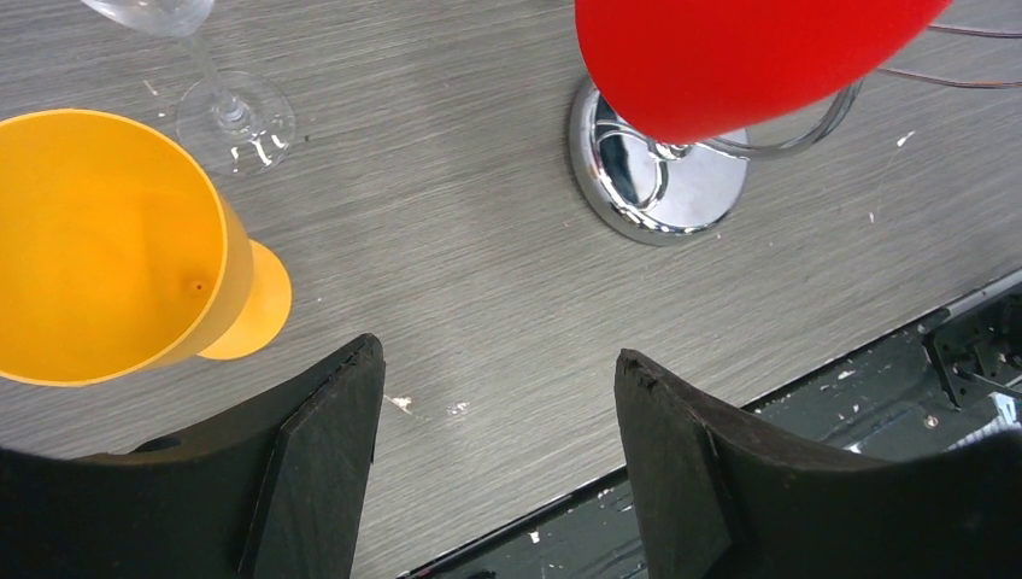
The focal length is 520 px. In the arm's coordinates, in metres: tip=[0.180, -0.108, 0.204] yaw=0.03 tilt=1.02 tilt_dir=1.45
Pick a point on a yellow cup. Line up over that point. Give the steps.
Yellow cup: pixel (109, 243)
Going straight down, the gripper lands at: (427, 356)
Error right in the image ≈ -0.147 m
Error up in the image ≈ 0.047 m
Image right, in the arm's axes = (cos(yaw), sin(yaw)) = (cos(0.03), sin(0.03)) = (1.000, 0.030)
Image up, in the arm's axes = (-sin(yaw), cos(yaw)) = (-0.030, 1.000)
Move = error right · image right + error up · image up = -0.147 · (1.000, 0.030) + 0.047 · (-0.030, 1.000) = (-0.148, 0.043) m
Goal = tip + move = (0.180, -0.108) + (-0.148, 0.043) = (0.032, -0.065) m
Length of the move = √((-0.148)² + 0.043²) = 0.154 m
Already lined up (within 0.02 m)? 0.154 ≥ 0.02, so no
